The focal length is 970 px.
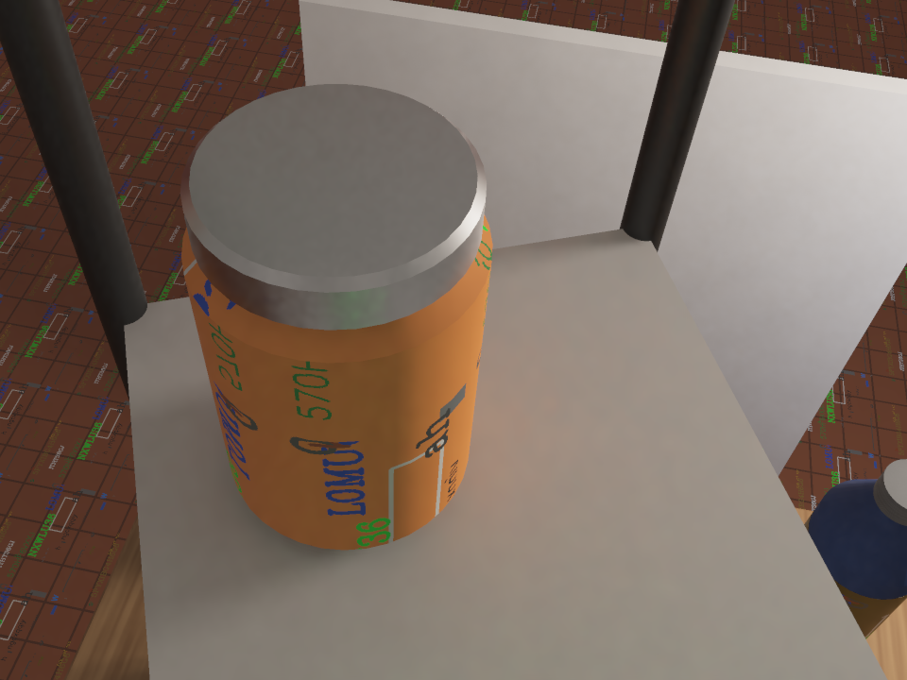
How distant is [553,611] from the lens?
0.836 ft

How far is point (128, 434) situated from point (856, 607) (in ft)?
4.09

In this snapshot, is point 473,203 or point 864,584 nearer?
point 473,203

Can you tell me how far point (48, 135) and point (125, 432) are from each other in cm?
136.0

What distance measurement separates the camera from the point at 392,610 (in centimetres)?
25.3

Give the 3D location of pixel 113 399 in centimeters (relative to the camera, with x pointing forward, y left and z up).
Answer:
(156.6, 54.6, -9.6)

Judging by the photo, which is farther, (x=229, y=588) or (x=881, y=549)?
(x=881, y=549)

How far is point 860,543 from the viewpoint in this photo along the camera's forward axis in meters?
0.48

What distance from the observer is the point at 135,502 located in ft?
4.76

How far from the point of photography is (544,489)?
278 millimetres

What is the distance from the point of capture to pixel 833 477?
1.54 meters

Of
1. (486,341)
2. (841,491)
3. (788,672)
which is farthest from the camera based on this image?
(841,491)

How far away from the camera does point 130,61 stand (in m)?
2.12

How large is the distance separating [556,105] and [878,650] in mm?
475

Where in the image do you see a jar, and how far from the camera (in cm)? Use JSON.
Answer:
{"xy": [339, 306], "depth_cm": 18.4}

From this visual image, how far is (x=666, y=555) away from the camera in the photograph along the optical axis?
0.874ft

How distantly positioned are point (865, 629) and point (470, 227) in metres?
0.44

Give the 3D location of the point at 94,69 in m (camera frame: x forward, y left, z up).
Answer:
(2.098, 0.775, 0.583)
